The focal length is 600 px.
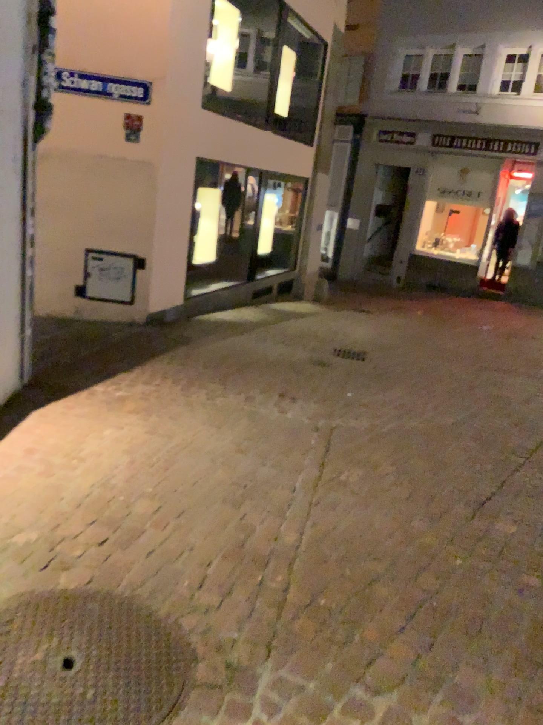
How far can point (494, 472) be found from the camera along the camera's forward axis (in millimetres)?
3553

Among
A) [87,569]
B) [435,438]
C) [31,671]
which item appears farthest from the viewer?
[435,438]

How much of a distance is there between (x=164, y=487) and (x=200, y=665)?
1.21 metres

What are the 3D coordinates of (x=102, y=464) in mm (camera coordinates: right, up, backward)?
(-866, -564, -3105)

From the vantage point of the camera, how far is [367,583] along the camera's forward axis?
232 centimetres

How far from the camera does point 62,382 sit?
4.44m

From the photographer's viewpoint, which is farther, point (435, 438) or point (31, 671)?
point (435, 438)

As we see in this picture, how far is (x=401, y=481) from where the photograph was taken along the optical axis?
3354 millimetres

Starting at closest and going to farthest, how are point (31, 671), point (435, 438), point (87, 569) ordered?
1. point (31, 671)
2. point (87, 569)
3. point (435, 438)

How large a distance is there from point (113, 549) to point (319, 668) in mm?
934

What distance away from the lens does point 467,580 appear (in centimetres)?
238

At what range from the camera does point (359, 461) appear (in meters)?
3.62

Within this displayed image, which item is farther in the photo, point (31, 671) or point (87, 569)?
point (87, 569)

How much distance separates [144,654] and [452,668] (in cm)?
95

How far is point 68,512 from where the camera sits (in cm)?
257

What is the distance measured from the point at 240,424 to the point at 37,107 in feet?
7.66

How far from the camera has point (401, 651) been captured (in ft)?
6.38

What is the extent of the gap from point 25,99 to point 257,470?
2.52m

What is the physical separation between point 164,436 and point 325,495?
110 centimetres

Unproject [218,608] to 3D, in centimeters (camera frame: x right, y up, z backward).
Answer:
(-18, -88, -209)

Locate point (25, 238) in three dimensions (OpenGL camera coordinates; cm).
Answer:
(-154, 73, -380)

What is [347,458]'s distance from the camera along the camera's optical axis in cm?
365
